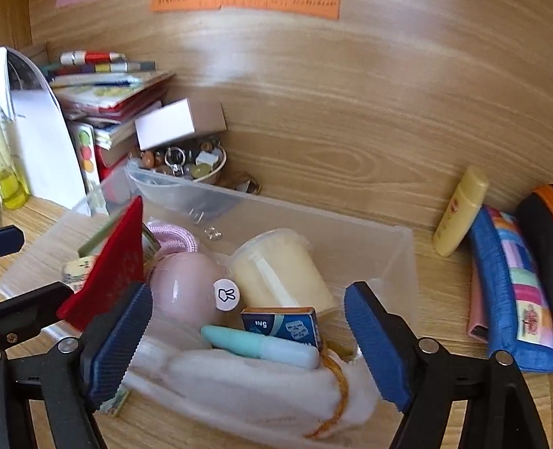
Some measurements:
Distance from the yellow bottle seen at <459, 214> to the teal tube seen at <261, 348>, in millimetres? Best guess: 245 mm.
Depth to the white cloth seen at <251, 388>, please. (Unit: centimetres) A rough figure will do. 11 cm.
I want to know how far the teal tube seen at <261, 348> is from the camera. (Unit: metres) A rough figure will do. Maybe 0.14 m.
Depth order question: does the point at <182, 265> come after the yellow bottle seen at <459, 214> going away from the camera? no
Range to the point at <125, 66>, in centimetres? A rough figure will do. It's about 25 cm away.
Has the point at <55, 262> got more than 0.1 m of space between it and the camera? yes
